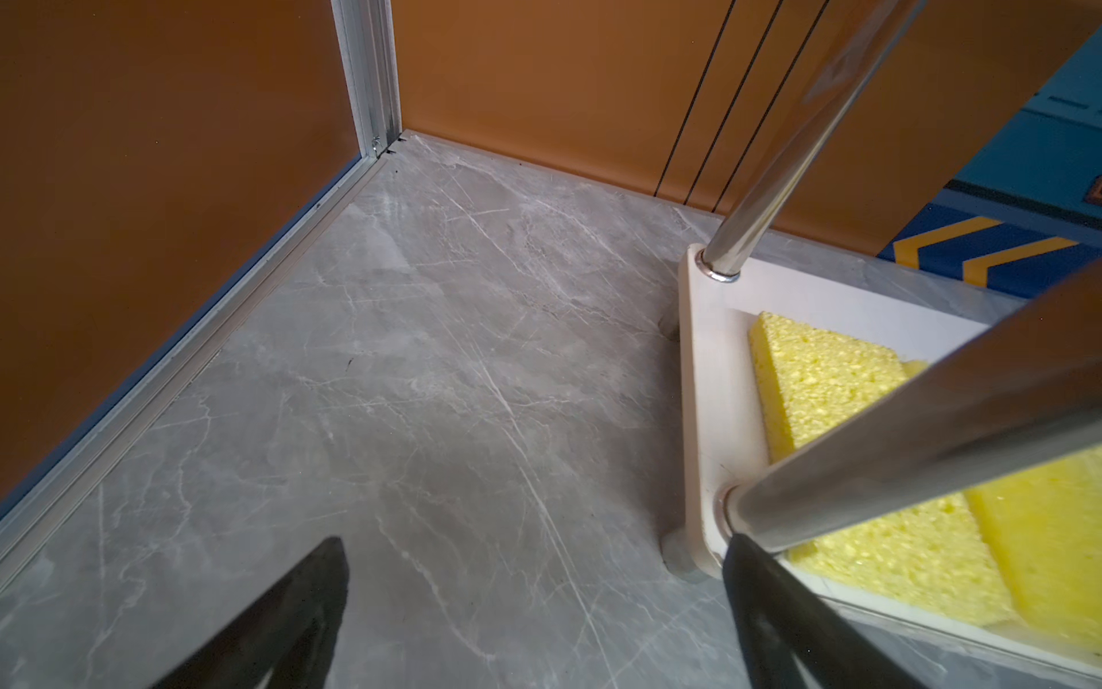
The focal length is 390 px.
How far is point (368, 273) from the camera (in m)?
0.30
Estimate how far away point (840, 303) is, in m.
0.26
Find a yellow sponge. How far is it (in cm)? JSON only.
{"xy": [916, 556], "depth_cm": 14.4}
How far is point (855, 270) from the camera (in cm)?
40.9
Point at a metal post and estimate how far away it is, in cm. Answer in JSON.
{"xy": [878, 22], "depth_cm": 15.8}
